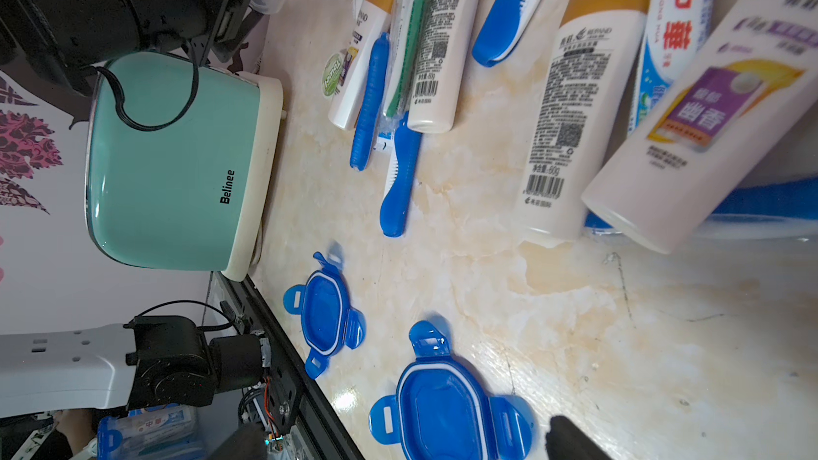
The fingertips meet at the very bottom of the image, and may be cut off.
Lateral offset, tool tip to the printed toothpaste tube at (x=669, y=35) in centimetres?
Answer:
right 11 centimetres
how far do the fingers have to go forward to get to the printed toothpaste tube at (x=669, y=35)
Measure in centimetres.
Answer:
about 10 centimetres
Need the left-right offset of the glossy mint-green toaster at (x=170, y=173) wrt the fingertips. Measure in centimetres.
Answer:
left 28 centimetres
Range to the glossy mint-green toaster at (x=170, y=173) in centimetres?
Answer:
about 40 centimetres
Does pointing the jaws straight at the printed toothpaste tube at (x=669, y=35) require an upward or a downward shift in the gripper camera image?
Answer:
up
